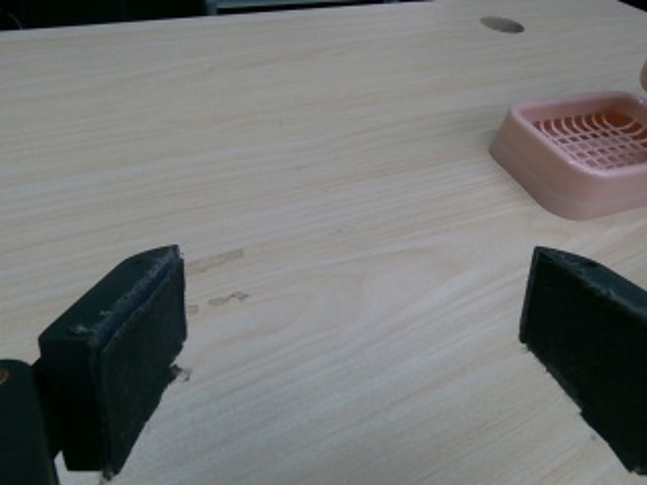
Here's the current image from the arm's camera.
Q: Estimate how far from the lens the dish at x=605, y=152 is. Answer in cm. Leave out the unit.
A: 29.6
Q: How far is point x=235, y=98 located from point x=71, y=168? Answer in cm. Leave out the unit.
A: 12.8
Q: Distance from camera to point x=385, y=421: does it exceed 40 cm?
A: no
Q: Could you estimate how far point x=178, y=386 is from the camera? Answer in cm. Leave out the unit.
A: 17.5
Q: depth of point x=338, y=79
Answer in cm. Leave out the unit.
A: 36.6
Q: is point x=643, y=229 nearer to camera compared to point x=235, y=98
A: yes
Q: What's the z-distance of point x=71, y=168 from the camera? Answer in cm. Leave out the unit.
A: 25.8
